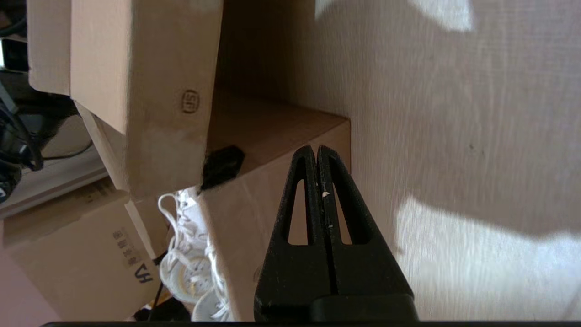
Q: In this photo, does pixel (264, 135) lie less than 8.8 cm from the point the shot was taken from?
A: no
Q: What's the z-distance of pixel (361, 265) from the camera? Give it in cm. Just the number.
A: 7.5
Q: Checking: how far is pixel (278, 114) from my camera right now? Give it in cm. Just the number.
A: 24.8
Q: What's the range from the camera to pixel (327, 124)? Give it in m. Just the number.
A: 0.222
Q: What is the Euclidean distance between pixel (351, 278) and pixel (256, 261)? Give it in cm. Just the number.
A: 12.0
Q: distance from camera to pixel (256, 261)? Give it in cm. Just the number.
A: 18.2
